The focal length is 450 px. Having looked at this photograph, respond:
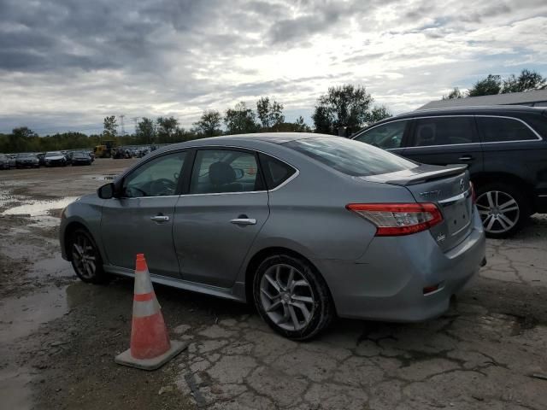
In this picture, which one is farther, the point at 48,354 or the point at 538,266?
the point at 538,266

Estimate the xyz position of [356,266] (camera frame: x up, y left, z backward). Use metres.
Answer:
(-0.40, -0.55, -2.96)

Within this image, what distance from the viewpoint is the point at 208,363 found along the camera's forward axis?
321 cm

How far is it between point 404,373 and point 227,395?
1.14 metres

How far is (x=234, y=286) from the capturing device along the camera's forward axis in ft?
12.0

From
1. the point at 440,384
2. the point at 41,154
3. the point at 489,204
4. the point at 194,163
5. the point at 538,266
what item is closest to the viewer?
the point at 440,384

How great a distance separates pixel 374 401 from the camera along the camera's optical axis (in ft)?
8.59

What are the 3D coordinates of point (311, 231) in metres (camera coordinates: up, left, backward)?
(-0.19, -0.26, -3.11)

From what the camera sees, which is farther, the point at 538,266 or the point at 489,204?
the point at 489,204

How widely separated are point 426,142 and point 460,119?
0.55 meters

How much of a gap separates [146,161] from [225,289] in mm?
1599

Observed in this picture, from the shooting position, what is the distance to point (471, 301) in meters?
3.96

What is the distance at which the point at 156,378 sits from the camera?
306 cm

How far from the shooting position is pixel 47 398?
296 cm

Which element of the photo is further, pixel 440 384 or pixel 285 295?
pixel 285 295

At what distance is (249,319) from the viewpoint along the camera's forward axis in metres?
3.93

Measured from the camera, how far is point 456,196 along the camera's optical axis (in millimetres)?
3293

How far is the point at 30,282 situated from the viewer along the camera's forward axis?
219 inches

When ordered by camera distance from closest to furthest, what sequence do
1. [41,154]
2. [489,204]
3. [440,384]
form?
[440,384], [489,204], [41,154]

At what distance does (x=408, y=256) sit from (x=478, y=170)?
147 inches

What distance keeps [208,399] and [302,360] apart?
71cm

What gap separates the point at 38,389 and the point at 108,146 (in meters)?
76.6

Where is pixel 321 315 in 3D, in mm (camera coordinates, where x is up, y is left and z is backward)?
(-787, -343, -3188)
